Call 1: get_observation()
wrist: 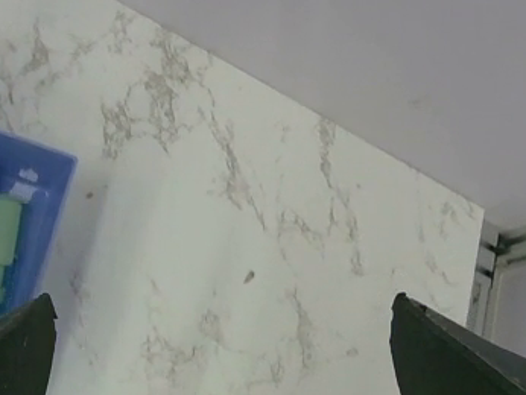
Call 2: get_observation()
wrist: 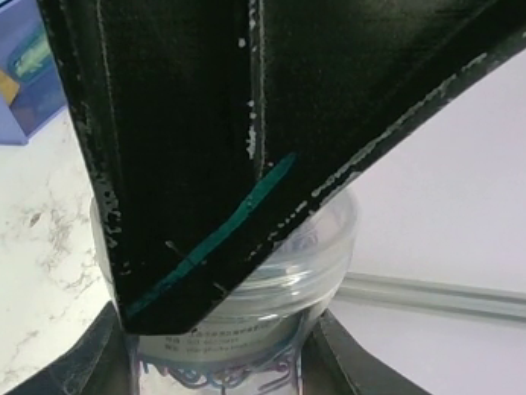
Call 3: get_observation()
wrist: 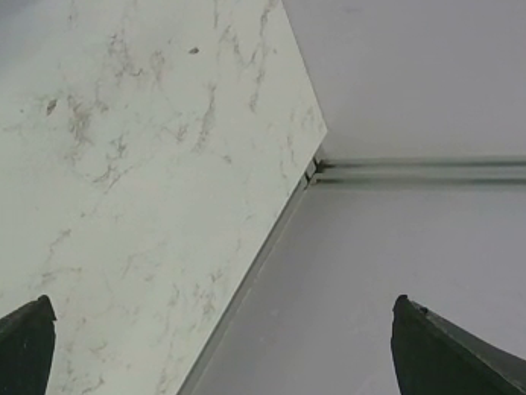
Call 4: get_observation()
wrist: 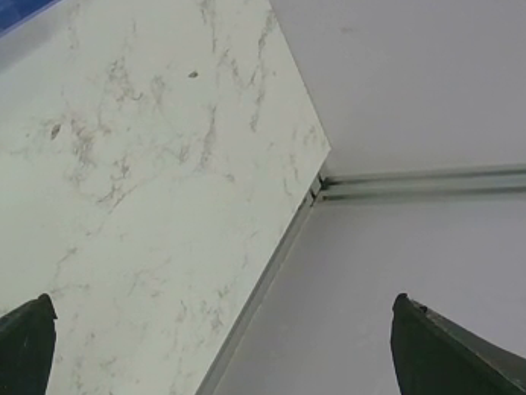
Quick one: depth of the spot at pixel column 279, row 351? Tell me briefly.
Looks like 65.4 cm.

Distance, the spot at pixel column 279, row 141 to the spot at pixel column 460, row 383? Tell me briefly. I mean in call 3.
Straight line: 59.0 cm.

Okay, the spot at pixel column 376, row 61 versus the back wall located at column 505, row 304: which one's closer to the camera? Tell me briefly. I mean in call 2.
The spot at pixel column 376, row 61 is closer to the camera.

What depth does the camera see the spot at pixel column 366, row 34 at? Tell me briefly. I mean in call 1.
Close to 46.2 cm.

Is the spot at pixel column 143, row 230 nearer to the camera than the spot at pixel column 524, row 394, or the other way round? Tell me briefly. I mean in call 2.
The spot at pixel column 143, row 230, I think.

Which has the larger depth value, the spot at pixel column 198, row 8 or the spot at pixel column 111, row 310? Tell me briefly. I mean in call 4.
The spot at pixel column 198, row 8 is farther.

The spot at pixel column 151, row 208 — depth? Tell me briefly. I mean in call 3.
Close to 50.8 cm.

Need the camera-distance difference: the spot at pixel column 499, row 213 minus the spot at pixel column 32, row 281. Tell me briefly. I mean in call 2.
Something like 19.9 cm.

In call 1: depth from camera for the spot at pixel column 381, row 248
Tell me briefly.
That's 55.1 cm.

